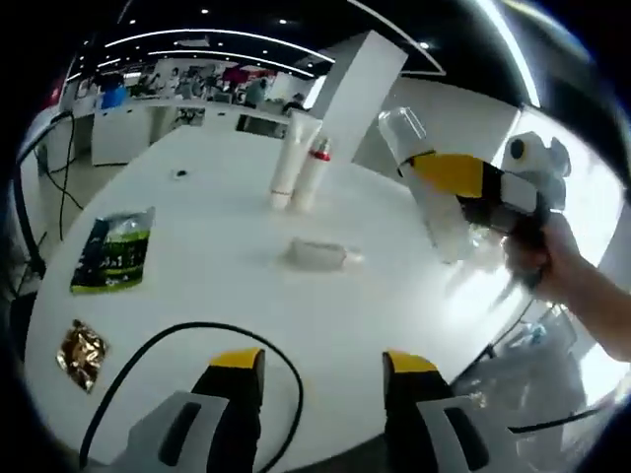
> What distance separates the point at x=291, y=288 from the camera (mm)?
about 259 millimeters
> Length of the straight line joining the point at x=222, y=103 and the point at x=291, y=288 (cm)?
about 319.7 centimeters
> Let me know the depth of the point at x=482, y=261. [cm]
about 83.0 centimeters
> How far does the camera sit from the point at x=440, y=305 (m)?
about 0.376 meters
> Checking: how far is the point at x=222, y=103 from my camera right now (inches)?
about 82.6 inches
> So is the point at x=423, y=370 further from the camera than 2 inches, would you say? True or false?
true
